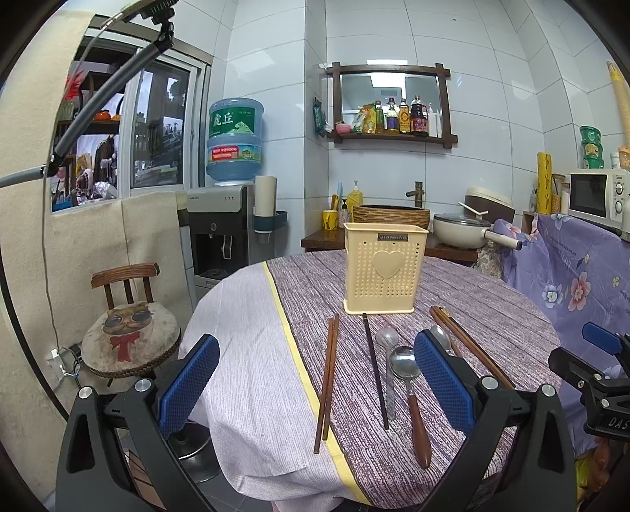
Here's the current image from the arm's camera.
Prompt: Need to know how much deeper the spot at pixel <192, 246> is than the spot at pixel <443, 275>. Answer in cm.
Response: 40.6cm.

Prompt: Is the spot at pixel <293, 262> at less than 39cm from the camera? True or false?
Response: False.

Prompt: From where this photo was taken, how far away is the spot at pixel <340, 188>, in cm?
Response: 137.1cm.

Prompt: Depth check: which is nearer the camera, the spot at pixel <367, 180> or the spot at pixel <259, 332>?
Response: The spot at pixel <259, 332>.

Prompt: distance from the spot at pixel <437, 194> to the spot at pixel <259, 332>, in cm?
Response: 129.2cm.

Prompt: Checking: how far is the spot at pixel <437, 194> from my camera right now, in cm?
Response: 123.9cm.

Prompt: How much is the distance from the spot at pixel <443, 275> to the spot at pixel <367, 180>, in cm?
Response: 90.8cm.

